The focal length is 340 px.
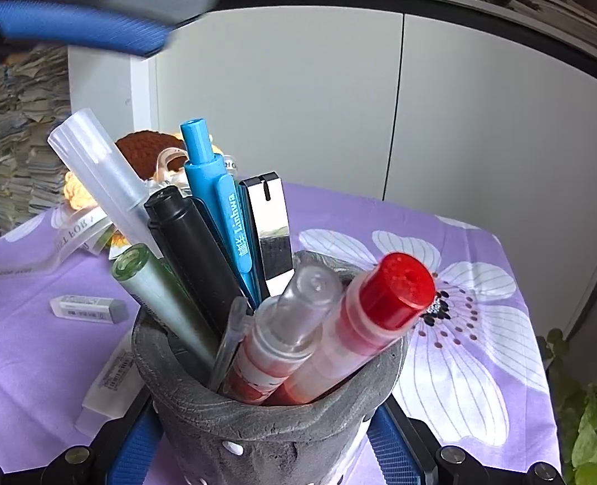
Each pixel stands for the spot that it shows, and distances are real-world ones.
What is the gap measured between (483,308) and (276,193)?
0.245 metres

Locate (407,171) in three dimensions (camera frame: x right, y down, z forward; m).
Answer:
(0.206, -0.138, 0.623)

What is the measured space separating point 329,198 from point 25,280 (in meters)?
0.362

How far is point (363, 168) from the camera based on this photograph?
647mm

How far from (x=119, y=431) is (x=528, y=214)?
0.719m

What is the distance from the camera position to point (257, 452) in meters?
0.060

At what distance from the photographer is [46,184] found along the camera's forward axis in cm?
97.7

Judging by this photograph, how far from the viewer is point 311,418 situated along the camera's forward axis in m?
0.060

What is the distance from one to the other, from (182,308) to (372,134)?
60.7 centimetres

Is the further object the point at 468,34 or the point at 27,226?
the point at 468,34

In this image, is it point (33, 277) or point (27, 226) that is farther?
point (27, 226)

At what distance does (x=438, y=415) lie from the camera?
0.544ft

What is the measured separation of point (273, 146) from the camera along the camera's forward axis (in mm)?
681

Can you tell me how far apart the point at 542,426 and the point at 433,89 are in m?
0.553

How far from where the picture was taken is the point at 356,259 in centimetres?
30.9

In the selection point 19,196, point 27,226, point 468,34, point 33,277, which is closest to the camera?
point 33,277

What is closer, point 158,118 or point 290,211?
point 290,211

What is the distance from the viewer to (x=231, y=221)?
0.083 m

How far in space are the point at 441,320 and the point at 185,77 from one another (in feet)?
2.261

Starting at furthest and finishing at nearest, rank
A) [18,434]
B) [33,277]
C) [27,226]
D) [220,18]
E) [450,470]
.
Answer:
[220,18] → [27,226] → [33,277] → [18,434] → [450,470]

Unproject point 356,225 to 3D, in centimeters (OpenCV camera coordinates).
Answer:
(6.4, -1.9, 37.9)

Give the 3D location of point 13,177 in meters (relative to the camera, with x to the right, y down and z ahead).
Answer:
(-1.141, -0.326, 1.036)

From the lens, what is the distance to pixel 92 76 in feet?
2.116
